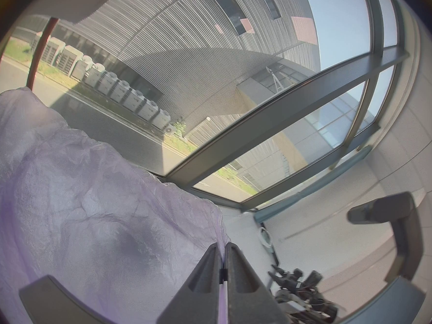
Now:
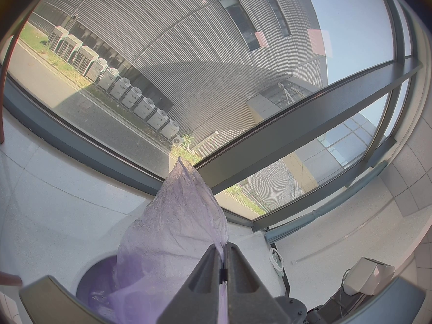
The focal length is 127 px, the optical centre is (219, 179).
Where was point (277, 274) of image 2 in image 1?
[266, 250]
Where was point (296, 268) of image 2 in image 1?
[284, 244]
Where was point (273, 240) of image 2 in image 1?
[262, 219]
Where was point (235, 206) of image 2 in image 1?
[220, 190]
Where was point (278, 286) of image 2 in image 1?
[268, 261]
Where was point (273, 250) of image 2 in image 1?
[262, 229]
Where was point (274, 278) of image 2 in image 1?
[264, 254]
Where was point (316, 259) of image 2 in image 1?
[303, 236]
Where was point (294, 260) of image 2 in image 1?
[282, 237]
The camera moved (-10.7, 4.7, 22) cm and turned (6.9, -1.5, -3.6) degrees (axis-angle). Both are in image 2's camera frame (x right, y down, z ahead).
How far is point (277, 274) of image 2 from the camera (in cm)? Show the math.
In image 1: (266, 250)
Lens distortion: too large to triangulate
Depth ≈ 169.6 cm
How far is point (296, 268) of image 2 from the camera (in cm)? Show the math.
In image 1: (284, 244)
Lens distortion: too large to triangulate
Depth ≈ 185.8 cm
